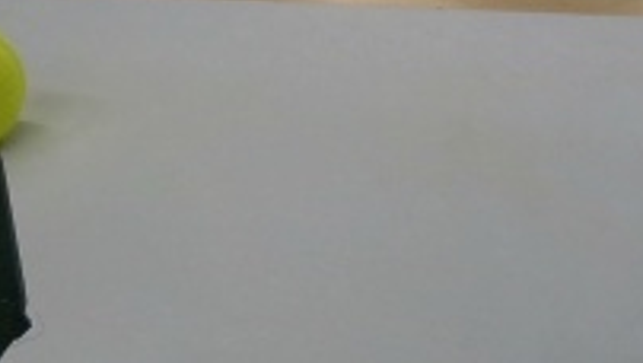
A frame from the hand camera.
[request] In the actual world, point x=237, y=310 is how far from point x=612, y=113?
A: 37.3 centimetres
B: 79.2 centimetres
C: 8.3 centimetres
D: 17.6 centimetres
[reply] D: 17.6 centimetres
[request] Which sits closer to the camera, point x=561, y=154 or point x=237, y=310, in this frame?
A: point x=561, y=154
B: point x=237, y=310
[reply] B: point x=237, y=310
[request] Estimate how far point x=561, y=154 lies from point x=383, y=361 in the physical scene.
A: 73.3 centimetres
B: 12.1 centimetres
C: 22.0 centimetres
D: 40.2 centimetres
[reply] B: 12.1 centimetres
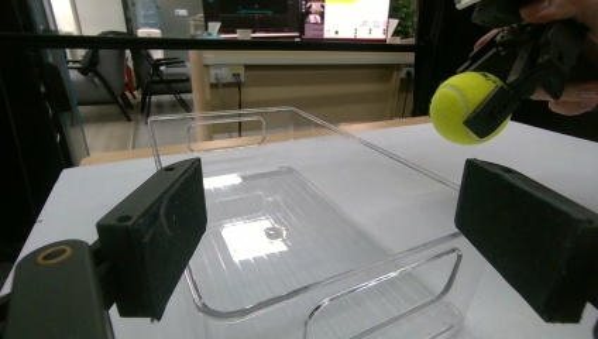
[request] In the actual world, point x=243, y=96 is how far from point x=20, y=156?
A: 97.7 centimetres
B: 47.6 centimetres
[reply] A: 97.7 centimetres
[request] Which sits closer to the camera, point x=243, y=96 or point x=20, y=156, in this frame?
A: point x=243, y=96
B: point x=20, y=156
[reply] B: point x=20, y=156
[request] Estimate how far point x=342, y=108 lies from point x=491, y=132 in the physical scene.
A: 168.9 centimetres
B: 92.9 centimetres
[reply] A: 168.9 centimetres
